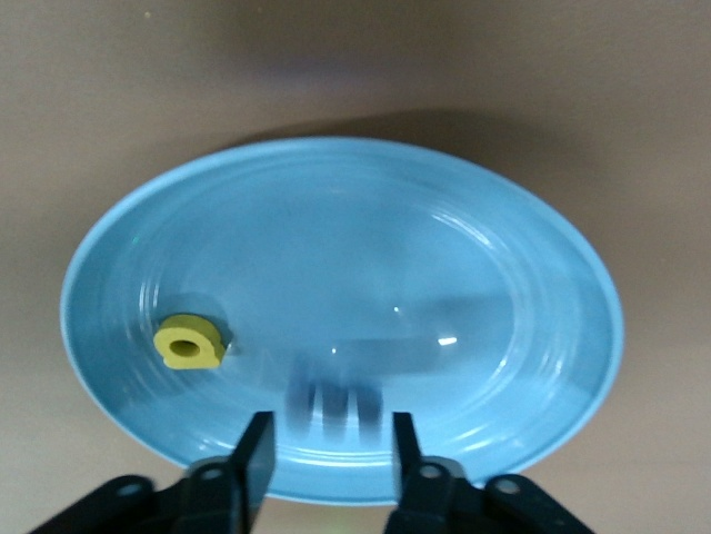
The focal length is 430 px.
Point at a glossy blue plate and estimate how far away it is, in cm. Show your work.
Pixel: (500, 279)
Edges: (61, 295), (622, 347)
Span in the image = √((622 − 61)² + (347 − 295)²) = 563 px
Actual span ≈ 18.3 cm
Depth = focal length × actual span / span in the image = 430 × 18.3 / 563 = 14.0 cm
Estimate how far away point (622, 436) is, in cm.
22.6
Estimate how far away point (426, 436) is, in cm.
20.7
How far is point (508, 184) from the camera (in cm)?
11.1
